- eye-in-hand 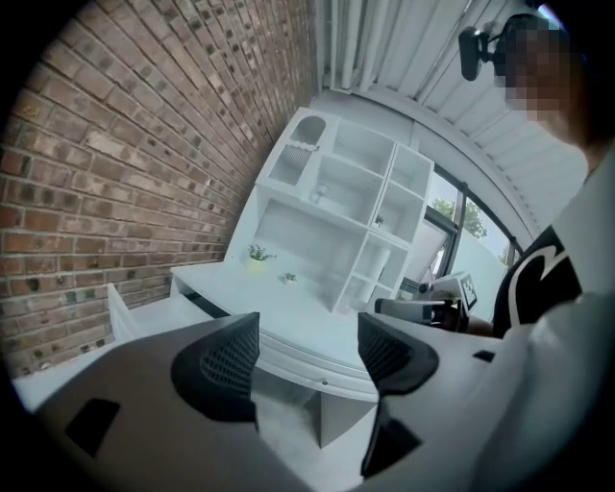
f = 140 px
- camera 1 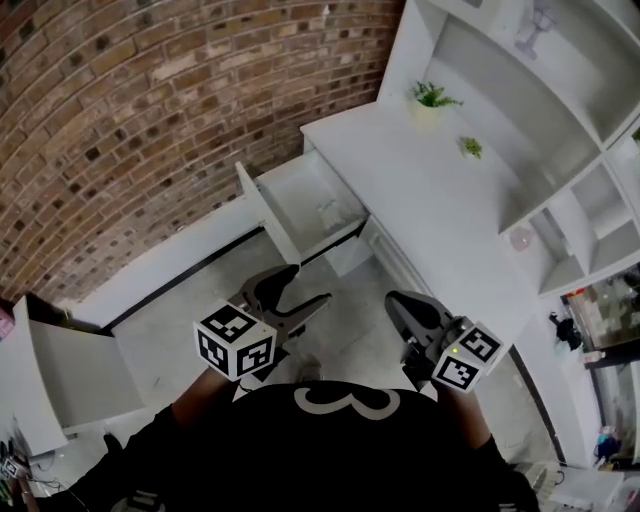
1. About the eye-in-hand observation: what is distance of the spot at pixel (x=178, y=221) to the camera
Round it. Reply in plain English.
Roughly 52 centimeters.
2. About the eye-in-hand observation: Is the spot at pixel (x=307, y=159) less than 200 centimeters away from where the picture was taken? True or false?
true
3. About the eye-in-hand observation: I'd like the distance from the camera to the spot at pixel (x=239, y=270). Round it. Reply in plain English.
About 80 centimeters.
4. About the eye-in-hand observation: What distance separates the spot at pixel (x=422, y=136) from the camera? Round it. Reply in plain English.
Estimated at 112 centimeters.
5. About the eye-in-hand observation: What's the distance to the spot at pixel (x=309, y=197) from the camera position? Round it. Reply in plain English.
Depth: 90 centimeters.
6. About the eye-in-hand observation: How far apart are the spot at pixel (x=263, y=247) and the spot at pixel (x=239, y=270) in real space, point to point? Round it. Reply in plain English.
Best guess: 31 centimeters.
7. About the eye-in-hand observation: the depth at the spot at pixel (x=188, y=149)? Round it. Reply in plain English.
It's roughly 41 centimeters from the lens.
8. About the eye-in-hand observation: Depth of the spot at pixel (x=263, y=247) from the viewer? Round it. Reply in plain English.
108 centimeters or so.
